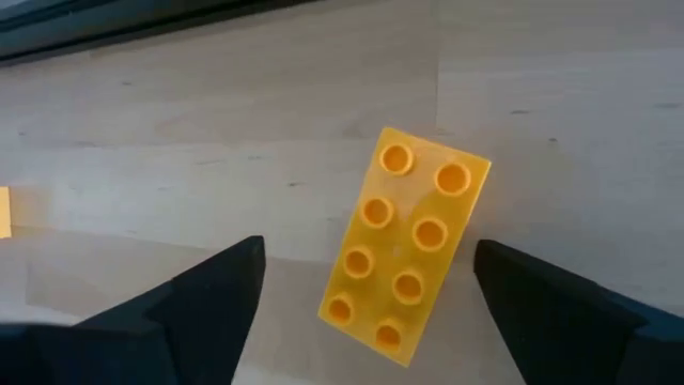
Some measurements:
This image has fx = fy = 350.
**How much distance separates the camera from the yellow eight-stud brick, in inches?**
About 3.8 inches

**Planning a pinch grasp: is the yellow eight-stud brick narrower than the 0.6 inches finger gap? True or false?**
False

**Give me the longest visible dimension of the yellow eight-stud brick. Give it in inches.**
About 2.4 inches

